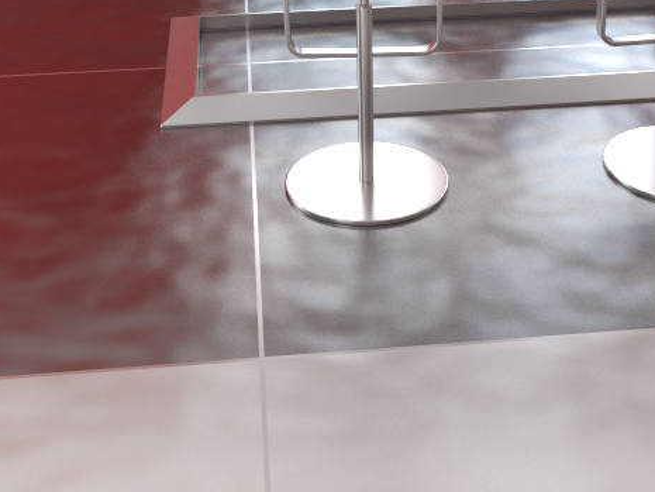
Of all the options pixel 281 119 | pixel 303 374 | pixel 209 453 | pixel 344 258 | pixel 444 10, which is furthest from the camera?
pixel 444 10

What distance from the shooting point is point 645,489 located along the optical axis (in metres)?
2.23

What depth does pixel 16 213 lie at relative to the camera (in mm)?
3115

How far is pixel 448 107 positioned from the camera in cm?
352

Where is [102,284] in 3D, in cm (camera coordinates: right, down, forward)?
(-50, 8, 284)

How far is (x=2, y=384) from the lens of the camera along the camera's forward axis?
2550 mm

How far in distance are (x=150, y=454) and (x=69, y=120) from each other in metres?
1.45

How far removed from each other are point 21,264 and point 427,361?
994 mm

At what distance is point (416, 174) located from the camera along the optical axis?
3.20 m

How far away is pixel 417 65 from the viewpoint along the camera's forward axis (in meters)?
3.80

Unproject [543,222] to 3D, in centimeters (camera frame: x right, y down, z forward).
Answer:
(52, -6, 301)

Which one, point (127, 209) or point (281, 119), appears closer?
point (127, 209)

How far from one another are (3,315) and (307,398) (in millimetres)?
731

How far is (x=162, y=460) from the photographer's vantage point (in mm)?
2345

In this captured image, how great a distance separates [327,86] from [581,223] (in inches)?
40.0

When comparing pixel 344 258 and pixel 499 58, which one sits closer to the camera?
pixel 344 258

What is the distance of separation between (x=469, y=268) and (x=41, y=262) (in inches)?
38.8

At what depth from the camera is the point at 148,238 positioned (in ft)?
9.83

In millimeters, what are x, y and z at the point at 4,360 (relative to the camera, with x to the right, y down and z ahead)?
(-660, 231, 2615)

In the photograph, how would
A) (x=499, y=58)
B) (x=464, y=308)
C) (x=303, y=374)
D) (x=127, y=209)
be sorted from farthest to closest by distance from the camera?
(x=499, y=58) → (x=127, y=209) → (x=464, y=308) → (x=303, y=374)

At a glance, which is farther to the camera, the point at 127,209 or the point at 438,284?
the point at 127,209

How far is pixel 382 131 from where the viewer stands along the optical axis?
3431 mm

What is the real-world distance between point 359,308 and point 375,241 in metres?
0.27
